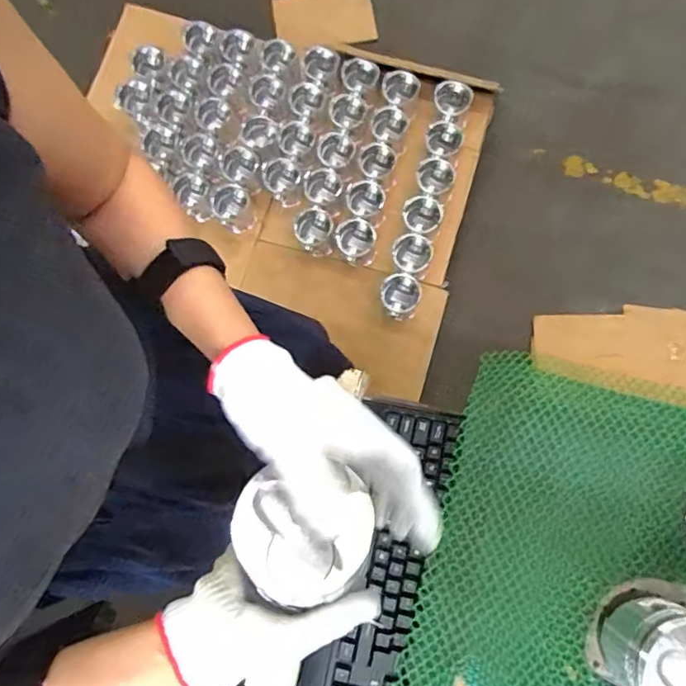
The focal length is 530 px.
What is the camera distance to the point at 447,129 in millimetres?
1280

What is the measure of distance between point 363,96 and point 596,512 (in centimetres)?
114.1

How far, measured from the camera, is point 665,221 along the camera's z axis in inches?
55.02

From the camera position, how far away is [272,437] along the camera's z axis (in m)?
0.333

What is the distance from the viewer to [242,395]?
1.124 ft

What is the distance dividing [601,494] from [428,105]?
1077 mm

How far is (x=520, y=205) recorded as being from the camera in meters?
1.465

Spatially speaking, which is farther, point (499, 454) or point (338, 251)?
point (338, 251)

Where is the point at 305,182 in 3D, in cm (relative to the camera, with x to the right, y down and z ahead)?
(-8.8, -38.8, 128.5)

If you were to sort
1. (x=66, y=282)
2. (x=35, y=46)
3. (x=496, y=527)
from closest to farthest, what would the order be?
(x=66, y=282), (x=35, y=46), (x=496, y=527)

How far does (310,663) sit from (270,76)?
127.6 cm

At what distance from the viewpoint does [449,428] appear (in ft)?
2.096

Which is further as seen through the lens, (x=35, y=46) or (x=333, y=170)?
(x=333, y=170)

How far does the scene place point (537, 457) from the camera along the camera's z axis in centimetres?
54.0

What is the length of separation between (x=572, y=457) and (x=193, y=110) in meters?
1.222

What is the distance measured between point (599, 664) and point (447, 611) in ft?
0.515

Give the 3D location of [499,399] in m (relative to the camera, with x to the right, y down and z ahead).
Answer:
(0.172, 0.062, 0.565)

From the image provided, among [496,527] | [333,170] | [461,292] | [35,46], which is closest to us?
[35,46]

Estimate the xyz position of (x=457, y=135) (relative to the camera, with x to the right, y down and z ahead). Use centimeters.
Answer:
(28.3, -50.6, 127.0)

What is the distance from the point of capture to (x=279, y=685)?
2.010ft

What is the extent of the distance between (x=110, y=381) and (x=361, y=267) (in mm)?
1050

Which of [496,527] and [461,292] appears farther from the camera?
[461,292]

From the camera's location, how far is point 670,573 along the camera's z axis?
1.657 feet
